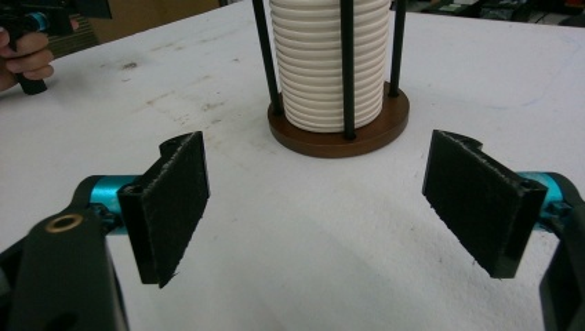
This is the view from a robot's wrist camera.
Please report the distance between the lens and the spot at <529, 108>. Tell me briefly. In this image, the depth of the spot at <529, 108> is roughly 21.4 centimetres.
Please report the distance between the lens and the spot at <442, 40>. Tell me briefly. In this image, the depth of the spot at <442, 40> is roughly 33.0 centimetres.
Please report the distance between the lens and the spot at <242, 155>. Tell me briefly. In this image, the depth of the spot at <242, 155> is roughly 21.5 centimetres.
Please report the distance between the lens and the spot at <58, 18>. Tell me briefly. In this image, the depth of the spot at <58, 18> is roughly 28.9 centimetres.
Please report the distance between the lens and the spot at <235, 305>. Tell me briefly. In this image, the depth of the spot at <235, 305> is roughly 13.0 centimetres.
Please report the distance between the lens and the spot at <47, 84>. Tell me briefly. In this image, the depth of the spot at <47, 84> is roughly 39.6 centimetres.
